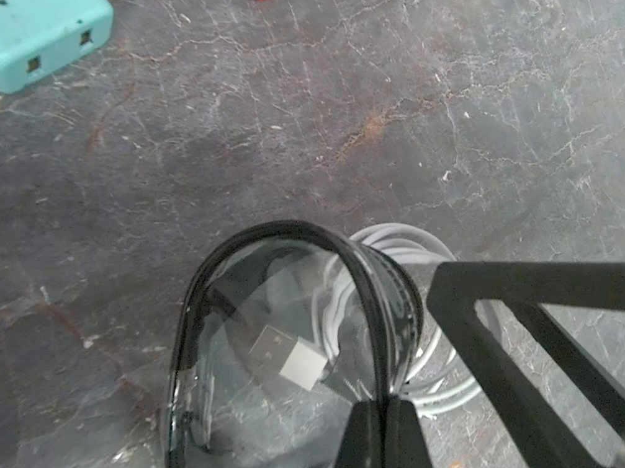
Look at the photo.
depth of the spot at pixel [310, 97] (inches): 8.0
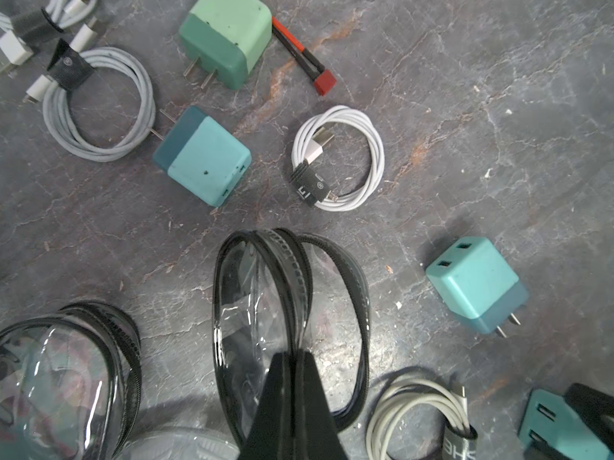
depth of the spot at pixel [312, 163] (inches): 7.3
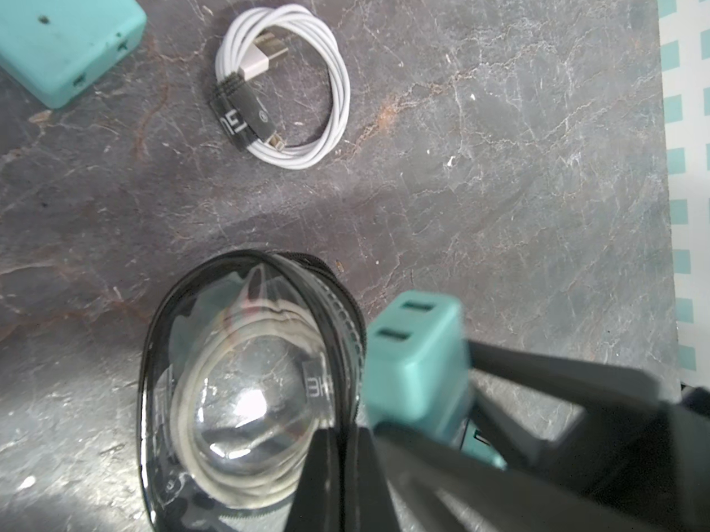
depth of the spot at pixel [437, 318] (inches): 5.4
